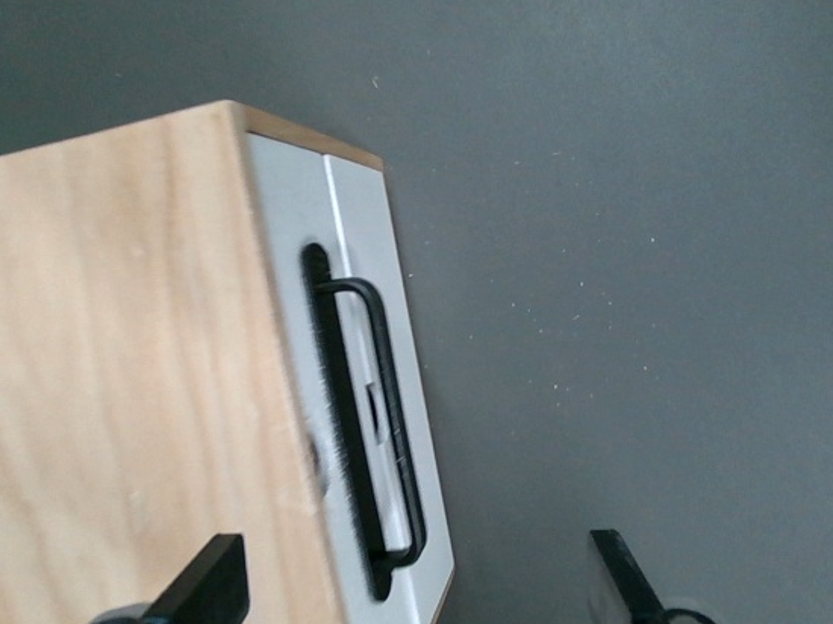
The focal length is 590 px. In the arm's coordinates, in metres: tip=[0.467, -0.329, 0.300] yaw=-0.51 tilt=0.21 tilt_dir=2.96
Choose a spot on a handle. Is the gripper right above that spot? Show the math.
Handle: at (385, 561)
Spot straight below the gripper: (522, 365)
Gap right in the picture: about -0.065 m
Gap up in the picture: about -0.087 m
Picture right, in the arm's axes = (cos(yaw), sin(yaw)) = (cos(-0.51), sin(-0.51)) = (0.873, -0.488)
Picture up, in the arm's axes = (-sin(yaw), cos(yaw)) = (0.488, 0.873)
Move = gap right * picture right + gap up * picture up = -0.065 * (0.873, -0.488) + (-0.087) * (0.488, 0.873) = (-0.099, -0.044) m
Target = tip + move = (0.467, -0.329) + (-0.099, -0.044) = (0.368, -0.373) m
Distance to move = sqrt((-0.099)^2 + (-0.044)^2) = 0.108 m
Lined up (within 0.02 m)? 0.108 >= 0.02, so no
